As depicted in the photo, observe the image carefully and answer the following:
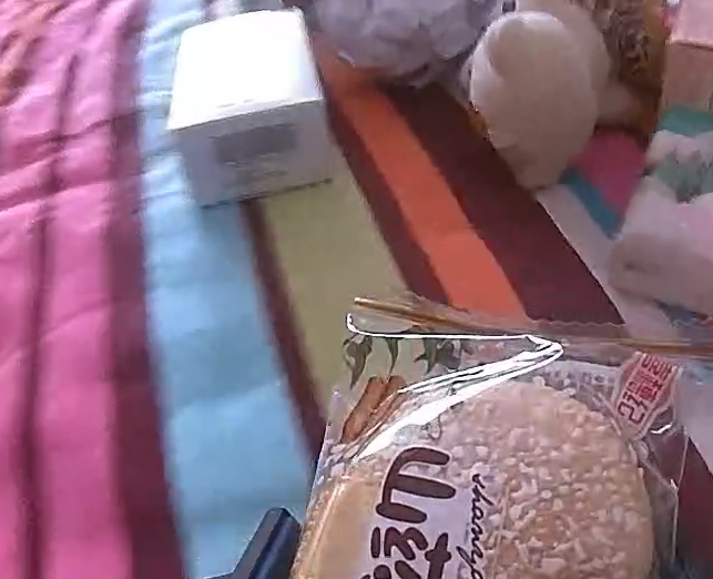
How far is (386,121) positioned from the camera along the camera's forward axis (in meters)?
0.242

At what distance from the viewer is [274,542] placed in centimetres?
9.7

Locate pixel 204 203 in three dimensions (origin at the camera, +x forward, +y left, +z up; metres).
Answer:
(0.215, 0.049, 0.028)

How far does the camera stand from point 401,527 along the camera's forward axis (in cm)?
9.2

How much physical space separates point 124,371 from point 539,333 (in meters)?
0.111

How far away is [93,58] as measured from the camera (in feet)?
1.044

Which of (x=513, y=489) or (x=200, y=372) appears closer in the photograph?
(x=513, y=489)

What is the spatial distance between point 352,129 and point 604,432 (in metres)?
0.169

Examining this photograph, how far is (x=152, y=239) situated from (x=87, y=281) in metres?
0.025

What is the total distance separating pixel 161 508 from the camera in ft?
0.467

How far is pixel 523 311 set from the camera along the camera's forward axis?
17.1 cm

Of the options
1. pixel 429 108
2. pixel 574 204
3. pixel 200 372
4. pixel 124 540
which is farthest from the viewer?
pixel 429 108

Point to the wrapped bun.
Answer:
(484, 525)

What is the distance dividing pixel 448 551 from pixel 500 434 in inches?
0.79

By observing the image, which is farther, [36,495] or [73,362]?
[73,362]

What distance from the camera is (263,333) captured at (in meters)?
0.176

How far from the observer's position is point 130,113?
0.272 meters

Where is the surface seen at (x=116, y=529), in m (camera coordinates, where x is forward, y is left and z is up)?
(0.139, 0.055, -0.052)
